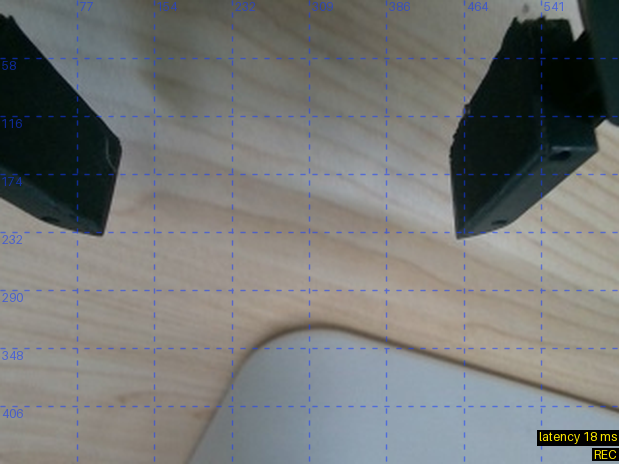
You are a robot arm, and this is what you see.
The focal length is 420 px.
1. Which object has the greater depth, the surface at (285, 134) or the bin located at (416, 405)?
bin located at (416, 405)
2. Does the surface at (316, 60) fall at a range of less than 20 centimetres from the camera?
Yes.
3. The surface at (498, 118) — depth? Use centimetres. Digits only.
7.4
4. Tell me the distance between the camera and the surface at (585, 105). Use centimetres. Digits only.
6.2
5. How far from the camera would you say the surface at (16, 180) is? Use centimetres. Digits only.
7.1
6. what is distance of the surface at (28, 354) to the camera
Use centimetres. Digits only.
16.8
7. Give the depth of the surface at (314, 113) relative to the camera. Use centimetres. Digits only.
11.9
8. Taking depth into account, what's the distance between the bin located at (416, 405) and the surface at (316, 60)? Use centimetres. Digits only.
11.5
